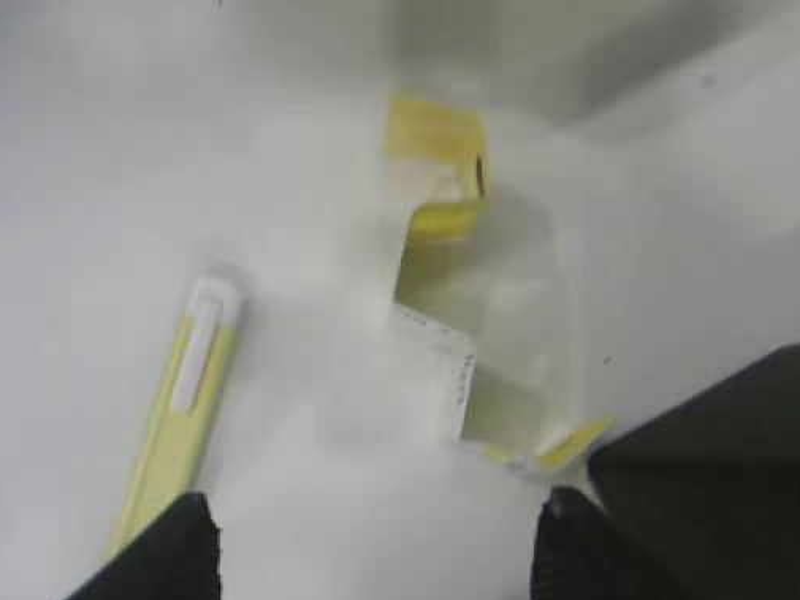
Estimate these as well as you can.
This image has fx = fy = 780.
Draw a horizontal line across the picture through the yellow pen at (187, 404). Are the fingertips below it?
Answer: yes
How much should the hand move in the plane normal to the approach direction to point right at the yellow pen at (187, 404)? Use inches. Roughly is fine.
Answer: 2 in to the left and 1 in down
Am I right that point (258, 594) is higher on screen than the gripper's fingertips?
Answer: no
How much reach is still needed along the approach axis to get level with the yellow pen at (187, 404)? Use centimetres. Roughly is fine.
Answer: ~9 cm
